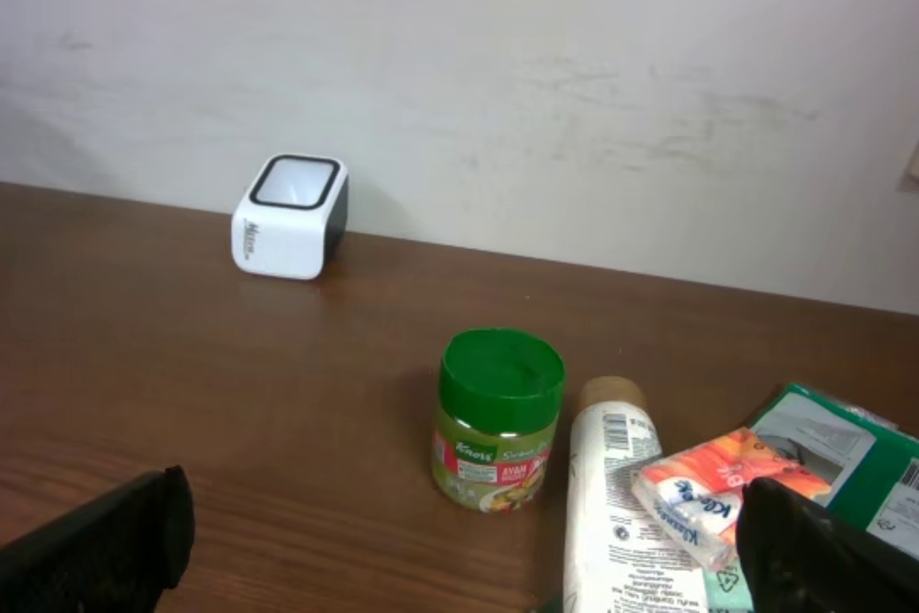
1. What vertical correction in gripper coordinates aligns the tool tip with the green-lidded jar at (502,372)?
Move 0.08 m down.
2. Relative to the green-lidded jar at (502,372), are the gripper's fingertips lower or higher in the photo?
The gripper's fingertips are lower in the photo.
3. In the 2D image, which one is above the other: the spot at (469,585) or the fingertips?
The fingertips appear above the spot at (469,585) in the 2D image.
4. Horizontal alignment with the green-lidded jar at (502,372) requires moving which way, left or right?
The answer is right.
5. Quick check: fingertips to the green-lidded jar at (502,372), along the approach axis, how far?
0.17 m ahead.
